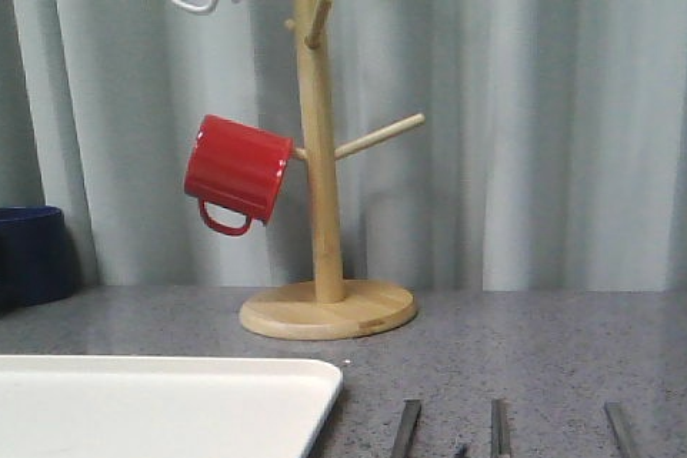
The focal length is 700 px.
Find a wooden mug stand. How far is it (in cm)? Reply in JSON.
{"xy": [329, 307], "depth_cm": 59.0}
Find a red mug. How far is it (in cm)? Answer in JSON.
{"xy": [237, 163], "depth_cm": 52.3}
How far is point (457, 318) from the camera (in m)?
0.599
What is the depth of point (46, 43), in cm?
64.9
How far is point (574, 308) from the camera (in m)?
0.625
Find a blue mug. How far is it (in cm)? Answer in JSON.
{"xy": [34, 257], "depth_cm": 63.7}
